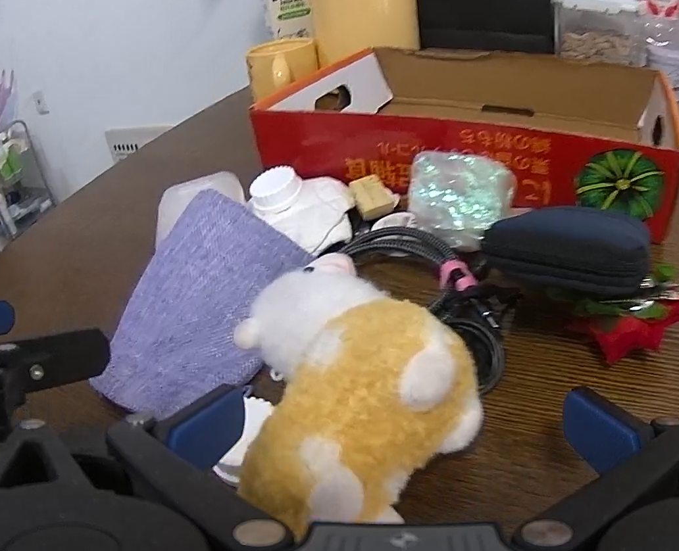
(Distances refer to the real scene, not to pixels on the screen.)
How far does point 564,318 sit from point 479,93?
14.11 inches

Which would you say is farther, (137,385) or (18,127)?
(18,127)

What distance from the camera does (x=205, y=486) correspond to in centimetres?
6.9

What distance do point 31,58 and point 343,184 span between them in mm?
1580

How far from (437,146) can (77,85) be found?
54.58 inches

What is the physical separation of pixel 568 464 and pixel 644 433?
104 millimetres

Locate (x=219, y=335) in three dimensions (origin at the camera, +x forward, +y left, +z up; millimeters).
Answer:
(256, 65, -32)

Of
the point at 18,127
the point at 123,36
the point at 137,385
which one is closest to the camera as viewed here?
the point at 137,385

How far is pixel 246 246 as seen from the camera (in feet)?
0.94

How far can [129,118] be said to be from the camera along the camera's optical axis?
123.8 cm

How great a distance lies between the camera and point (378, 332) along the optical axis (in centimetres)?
16.0

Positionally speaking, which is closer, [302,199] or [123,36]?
[302,199]

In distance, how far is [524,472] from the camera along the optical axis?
0.582 ft

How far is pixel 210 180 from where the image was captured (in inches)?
13.55

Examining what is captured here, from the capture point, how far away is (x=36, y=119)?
1481 millimetres

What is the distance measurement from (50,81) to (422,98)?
1389mm

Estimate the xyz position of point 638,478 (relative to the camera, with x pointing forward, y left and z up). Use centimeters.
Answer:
(6.2, -4.6, -3.3)

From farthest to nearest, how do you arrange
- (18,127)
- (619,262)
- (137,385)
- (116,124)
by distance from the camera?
(18,127)
(116,124)
(137,385)
(619,262)

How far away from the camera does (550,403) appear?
0.20 metres

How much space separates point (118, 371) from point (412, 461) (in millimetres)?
174

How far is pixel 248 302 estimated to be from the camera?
0.880 feet

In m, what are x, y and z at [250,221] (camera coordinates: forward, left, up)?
(0.297, 0.055, 0.033)

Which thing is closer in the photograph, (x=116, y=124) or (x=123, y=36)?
(x=123, y=36)
